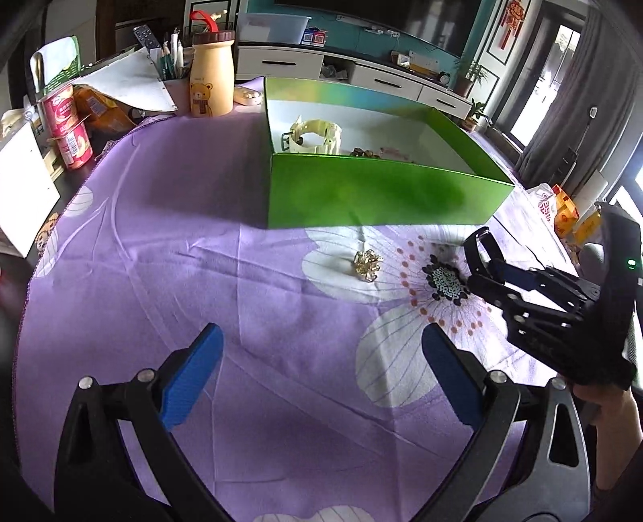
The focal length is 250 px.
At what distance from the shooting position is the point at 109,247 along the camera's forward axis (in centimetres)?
15.2

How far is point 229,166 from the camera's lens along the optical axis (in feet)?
0.779

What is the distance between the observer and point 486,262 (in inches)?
8.84

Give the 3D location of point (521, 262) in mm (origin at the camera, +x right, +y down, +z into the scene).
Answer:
(270, 11, 254)

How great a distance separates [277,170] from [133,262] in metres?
0.133

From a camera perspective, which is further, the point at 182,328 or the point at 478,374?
the point at 182,328

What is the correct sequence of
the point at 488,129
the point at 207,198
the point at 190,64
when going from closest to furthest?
the point at 207,198 < the point at 190,64 < the point at 488,129

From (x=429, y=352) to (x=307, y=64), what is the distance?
73.85 inches

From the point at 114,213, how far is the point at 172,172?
7.7cm

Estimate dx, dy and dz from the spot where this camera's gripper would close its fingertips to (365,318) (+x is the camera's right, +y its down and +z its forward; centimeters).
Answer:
(3.2, 1.1, 4.0)

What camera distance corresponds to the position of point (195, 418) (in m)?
0.107

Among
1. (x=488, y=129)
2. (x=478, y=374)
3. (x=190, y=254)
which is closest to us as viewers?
(x=478, y=374)

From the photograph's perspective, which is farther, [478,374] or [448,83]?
[448,83]

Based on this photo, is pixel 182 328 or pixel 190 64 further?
pixel 190 64

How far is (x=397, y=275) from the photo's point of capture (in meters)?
0.199

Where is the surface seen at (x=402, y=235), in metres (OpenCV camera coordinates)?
(0.078, -0.019, 0.228)

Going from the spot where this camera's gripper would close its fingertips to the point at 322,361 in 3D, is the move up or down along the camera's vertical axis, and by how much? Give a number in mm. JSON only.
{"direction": "down", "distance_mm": 33}

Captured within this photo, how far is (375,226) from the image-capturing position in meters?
0.227

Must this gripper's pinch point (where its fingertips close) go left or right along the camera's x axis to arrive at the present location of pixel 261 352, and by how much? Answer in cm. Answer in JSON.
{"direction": "left", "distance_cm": 3.7}

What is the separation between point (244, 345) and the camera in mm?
141

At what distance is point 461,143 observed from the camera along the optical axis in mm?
289

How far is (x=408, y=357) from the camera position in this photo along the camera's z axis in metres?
0.157

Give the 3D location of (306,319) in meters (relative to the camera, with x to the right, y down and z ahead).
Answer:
(-0.010, 0.044, 0.161)

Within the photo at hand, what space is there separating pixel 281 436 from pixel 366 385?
6.3 cm

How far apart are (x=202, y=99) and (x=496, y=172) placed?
41.5 cm

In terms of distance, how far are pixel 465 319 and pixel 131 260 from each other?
285mm

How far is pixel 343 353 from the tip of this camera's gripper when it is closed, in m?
0.039
